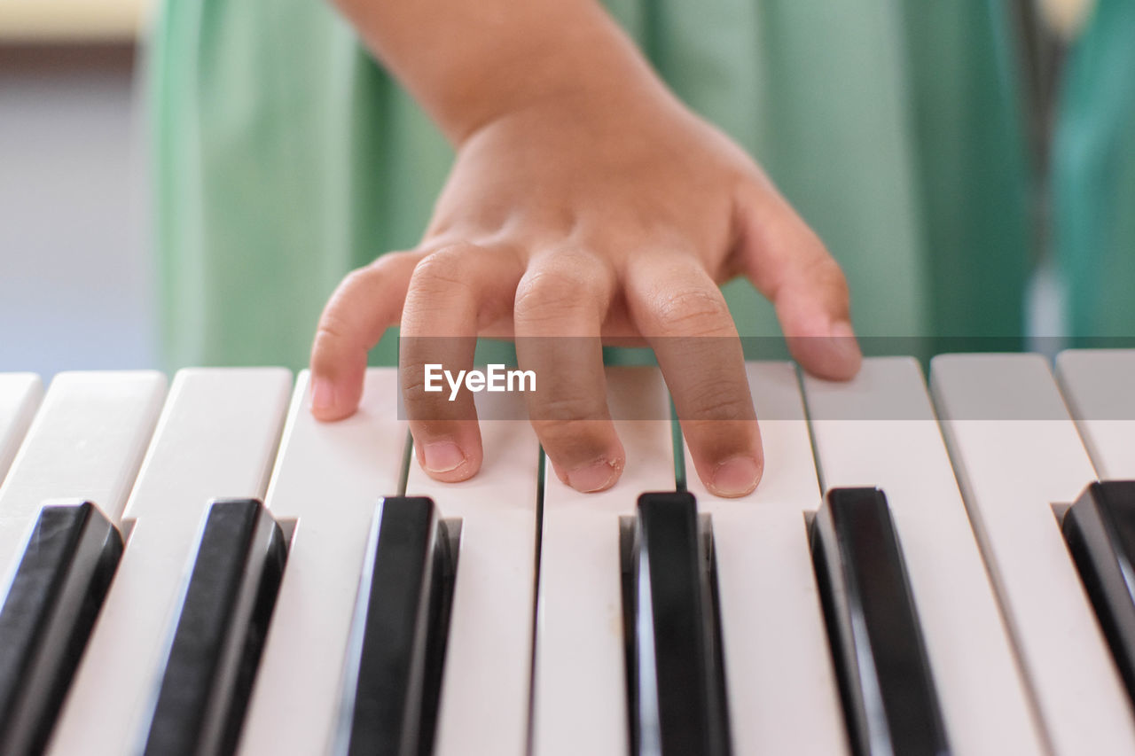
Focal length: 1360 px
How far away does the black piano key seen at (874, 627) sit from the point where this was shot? approximately 9.0 inches
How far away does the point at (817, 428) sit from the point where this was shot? approximately 10.7 inches
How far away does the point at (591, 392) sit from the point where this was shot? approximately 10.4 inches
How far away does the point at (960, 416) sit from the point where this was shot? approximately 10.7 inches
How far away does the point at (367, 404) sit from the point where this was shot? approximately 11.2 inches
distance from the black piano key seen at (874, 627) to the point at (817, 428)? approximately 2.1 inches
